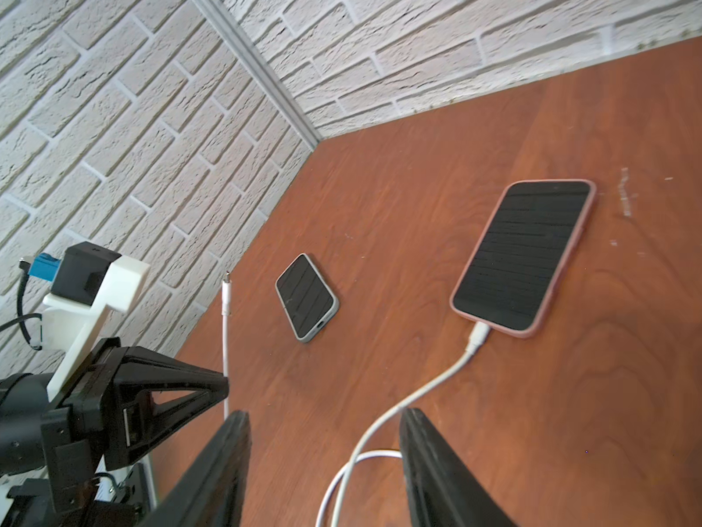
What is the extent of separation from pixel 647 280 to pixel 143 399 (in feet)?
1.219

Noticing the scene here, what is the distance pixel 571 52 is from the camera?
0.393m

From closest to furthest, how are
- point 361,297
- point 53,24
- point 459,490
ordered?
1. point 459,490
2. point 361,297
3. point 53,24

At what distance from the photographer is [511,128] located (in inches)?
15.23

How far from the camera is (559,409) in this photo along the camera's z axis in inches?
8.52

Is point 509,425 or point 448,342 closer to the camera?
point 509,425

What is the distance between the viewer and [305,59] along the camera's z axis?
0.617m

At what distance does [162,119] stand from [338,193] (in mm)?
402

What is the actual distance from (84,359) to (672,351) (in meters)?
0.397

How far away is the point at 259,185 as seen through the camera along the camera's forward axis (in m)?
0.742

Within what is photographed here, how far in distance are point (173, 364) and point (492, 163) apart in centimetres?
39.5

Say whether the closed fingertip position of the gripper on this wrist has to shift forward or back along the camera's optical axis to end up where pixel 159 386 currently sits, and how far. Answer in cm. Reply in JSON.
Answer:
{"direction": "forward", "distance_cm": 11.1}

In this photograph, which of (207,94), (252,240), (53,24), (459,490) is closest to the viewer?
(459,490)

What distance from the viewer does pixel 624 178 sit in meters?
0.275

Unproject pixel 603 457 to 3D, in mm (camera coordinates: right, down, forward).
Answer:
(150, 109, 193)

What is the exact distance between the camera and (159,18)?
0.560m

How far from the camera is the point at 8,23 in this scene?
42.5cm

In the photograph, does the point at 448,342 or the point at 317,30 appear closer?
the point at 448,342

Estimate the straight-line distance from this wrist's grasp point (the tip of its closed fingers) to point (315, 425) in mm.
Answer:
254

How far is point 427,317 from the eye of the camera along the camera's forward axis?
314 mm

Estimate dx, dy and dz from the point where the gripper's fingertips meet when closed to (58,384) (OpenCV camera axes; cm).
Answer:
(-17.9, 2.3, 7.8)

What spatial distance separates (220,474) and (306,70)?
0.728 m

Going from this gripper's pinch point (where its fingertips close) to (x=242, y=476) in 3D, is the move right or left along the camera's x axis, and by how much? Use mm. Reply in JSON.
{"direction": "left", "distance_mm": 25}

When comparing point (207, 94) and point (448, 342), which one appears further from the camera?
point (207, 94)

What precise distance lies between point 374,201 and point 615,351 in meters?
0.337

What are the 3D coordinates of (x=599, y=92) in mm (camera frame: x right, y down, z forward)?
(266, -173, 339)

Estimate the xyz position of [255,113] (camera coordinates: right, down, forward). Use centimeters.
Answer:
(-24.0, -34.7, 71.2)
